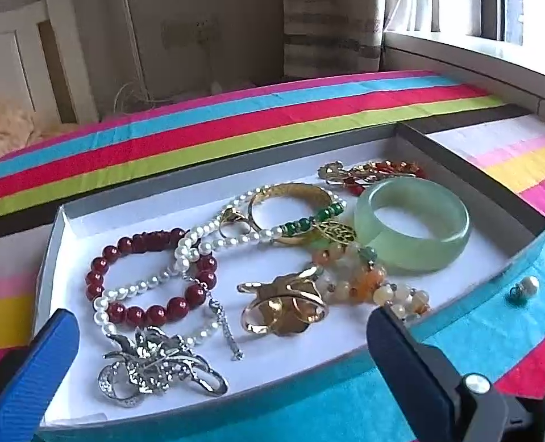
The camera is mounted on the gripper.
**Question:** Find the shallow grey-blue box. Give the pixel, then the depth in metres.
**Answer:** (441, 147), 0.26 metres

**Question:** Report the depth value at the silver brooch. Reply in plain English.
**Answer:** The photo places the silver brooch at a depth of 0.14 metres.

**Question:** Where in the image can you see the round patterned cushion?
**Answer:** I can't tell, because I don't see any round patterned cushion.

